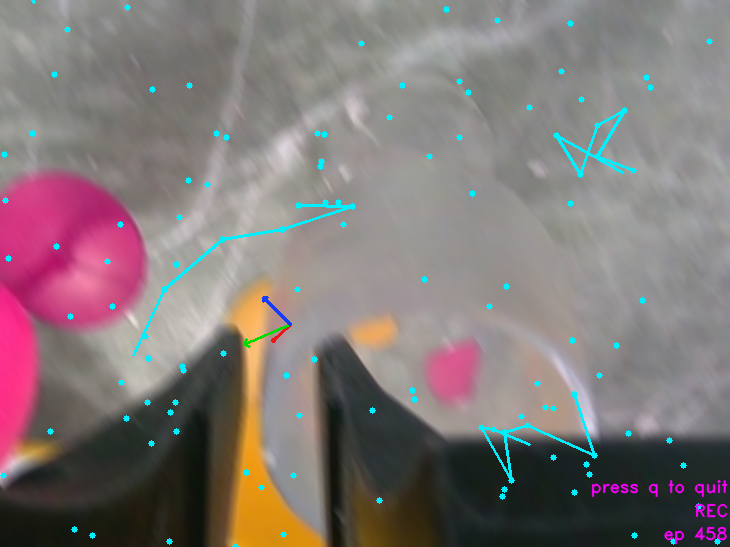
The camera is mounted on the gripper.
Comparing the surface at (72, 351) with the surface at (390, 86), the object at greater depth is the surface at (72, 351).
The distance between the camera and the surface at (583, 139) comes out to 11.0 inches.
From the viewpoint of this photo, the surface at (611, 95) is 10.7 inches away.
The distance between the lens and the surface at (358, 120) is 10.9 inches.
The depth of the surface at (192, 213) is 11.6 inches.
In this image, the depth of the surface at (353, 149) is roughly 11.1 inches.
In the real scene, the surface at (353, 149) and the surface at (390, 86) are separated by 1.1 inches, point to point.
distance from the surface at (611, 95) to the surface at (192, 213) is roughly 6.9 inches
